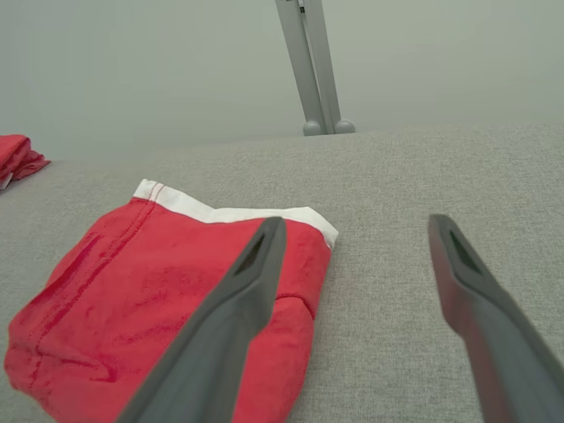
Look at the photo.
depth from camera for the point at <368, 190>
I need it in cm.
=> roughly 31.9cm
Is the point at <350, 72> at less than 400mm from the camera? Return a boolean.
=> false
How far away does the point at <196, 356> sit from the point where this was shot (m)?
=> roughly 0.071m
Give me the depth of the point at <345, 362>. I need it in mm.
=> roughly 209mm
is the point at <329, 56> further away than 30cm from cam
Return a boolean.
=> true
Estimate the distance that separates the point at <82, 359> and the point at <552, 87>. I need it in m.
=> roughly 0.746m
